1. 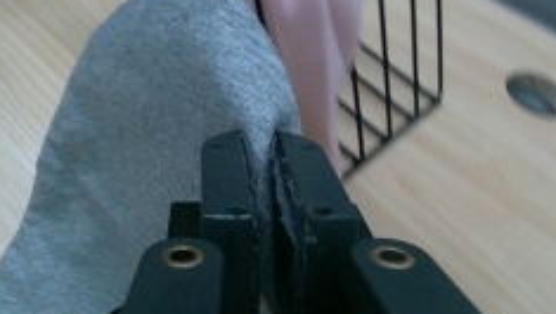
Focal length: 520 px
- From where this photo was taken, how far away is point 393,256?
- About 75mm.
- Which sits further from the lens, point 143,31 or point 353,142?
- It's point 353,142.
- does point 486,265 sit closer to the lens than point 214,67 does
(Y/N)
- N
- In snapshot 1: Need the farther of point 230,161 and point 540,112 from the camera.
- Point 540,112 sits farther back.
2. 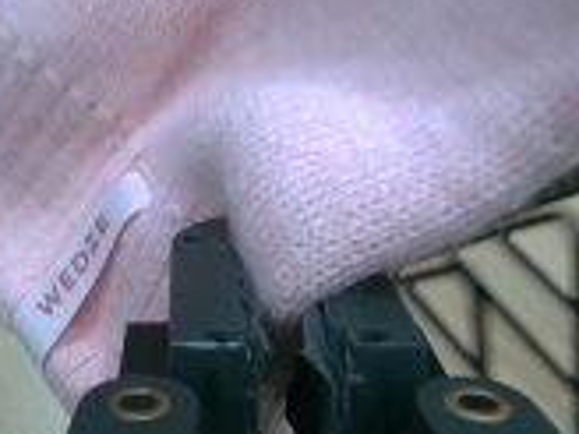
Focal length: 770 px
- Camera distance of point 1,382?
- Estimated at 329mm.
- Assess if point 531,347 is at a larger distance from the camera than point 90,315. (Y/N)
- Y
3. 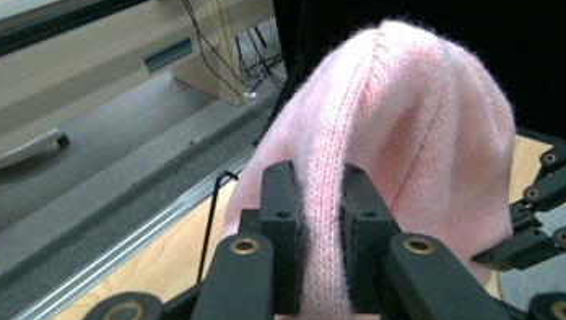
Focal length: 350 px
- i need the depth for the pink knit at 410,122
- Its depth is about 120mm.
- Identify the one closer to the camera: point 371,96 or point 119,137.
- Point 371,96 is in front.
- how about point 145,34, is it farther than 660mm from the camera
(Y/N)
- Y
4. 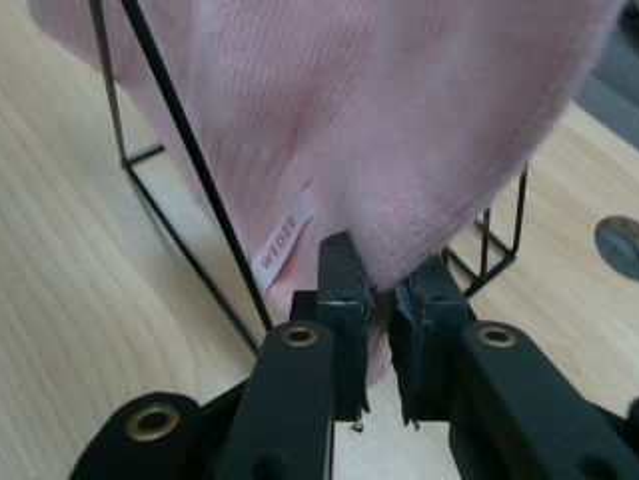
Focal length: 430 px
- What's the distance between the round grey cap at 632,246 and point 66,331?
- Around 341mm.
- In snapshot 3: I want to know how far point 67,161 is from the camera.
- 1523mm, roughly.
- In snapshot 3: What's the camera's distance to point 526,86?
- Roughly 1180mm from the viewpoint.
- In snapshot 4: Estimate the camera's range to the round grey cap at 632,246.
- Estimated at 278mm.
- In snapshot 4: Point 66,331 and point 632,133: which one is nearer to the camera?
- Point 66,331 is nearer.
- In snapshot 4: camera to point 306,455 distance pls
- Looks like 49mm.
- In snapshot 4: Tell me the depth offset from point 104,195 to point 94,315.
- I'd say -34mm.
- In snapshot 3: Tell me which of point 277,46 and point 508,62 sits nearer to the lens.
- Point 508,62 is the nearer one.
